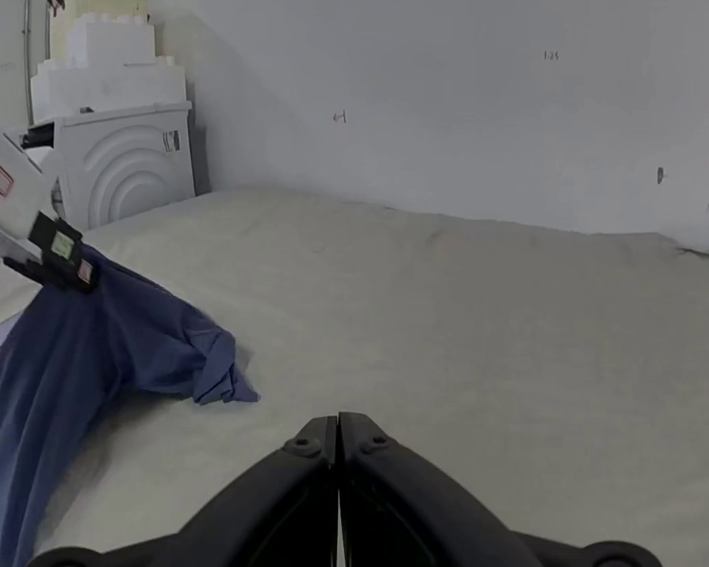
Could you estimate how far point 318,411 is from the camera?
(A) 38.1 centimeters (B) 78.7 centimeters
(A)
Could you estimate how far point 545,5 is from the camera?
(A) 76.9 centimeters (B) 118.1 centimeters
(A)
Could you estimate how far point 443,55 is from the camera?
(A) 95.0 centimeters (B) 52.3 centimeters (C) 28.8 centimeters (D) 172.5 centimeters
(A)
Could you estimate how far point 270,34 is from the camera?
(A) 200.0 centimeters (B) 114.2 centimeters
(B)
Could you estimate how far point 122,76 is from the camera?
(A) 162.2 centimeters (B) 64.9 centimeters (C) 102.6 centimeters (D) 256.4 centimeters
(C)
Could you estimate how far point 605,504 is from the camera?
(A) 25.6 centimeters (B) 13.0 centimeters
(A)
